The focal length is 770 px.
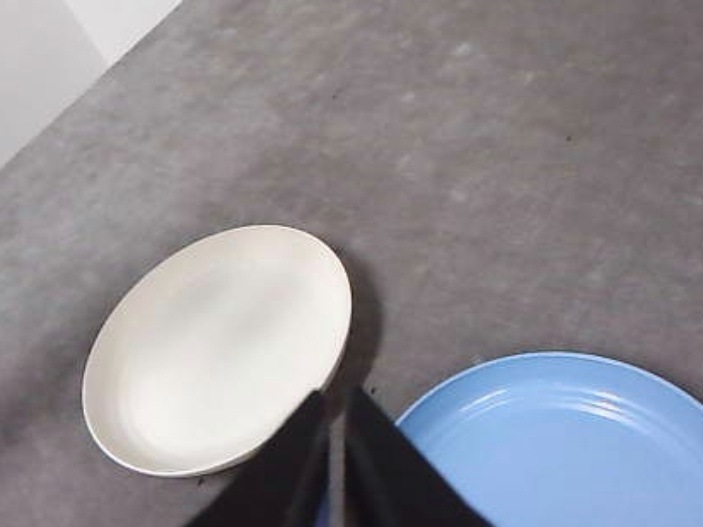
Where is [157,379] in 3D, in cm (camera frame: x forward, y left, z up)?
(54.8, 13.8, -8.2)

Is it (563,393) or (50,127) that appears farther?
(50,127)

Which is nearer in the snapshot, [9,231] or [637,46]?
[637,46]

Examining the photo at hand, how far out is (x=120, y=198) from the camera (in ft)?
2.33

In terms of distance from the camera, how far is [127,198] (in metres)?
0.71

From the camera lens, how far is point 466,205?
1.834 feet

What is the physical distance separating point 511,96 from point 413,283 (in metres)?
0.20

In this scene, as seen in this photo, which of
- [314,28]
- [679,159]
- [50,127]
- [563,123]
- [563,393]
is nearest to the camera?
[563,393]

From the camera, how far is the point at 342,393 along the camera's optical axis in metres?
0.49

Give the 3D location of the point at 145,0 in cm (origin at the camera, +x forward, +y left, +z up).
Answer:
(131.8, 35.8, 45.9)

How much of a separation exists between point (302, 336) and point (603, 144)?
0.836 feet

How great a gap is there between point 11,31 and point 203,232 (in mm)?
989

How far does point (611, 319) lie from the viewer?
46.3 cm

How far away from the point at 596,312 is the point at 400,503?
1.336ft

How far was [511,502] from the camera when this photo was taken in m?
0.41

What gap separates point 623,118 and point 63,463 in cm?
46.6

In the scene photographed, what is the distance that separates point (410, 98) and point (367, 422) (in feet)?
1.91

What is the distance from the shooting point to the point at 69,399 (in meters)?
0.57

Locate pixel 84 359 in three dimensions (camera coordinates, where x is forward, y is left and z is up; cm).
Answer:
(59.2, 20.5, -7.3)

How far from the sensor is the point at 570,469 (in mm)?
411

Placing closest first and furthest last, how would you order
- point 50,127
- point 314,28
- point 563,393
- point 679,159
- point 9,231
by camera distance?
1. point 563,393
2. point 679,159
3. point 9,231
4. point 314,28
5. point 50,127

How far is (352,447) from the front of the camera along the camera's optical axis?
4.12 inches

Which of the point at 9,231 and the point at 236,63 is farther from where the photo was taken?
the point at 236,63
